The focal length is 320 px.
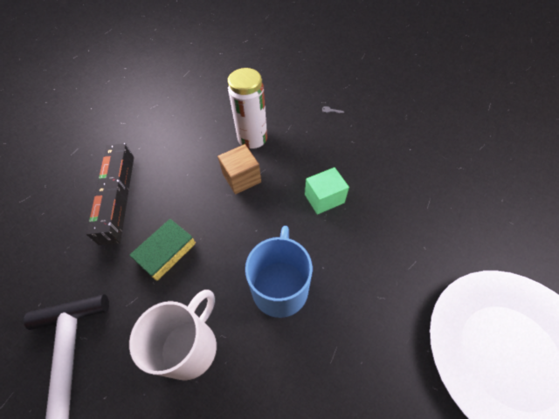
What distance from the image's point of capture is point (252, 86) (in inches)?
21.25

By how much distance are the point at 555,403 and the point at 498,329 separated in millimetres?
102

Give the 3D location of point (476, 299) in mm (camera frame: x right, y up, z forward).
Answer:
(301, -138, 485)

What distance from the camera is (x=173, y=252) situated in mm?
517

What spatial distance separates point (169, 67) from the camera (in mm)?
817

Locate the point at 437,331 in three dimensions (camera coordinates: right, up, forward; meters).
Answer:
(0.225, -0.174, 0.453)

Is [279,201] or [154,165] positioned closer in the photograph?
[279,201]

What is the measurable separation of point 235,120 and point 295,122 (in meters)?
0.154

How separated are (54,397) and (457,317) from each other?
56.8 cm

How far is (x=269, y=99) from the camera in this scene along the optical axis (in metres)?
0.746

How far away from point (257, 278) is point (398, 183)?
32.7cm

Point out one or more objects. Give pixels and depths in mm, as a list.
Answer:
- hammer [64,346]: 449 mm
- mug [175,340]: 469 mm
- cube [239,168]: 566 mm

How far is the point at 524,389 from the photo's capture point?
0.427 m

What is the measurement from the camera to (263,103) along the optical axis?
586 mm

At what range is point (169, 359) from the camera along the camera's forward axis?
1.494 ft

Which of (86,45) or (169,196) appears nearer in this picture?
(169,196)

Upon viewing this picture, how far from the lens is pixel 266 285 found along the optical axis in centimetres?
50.8

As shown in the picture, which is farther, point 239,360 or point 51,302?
point 51,302
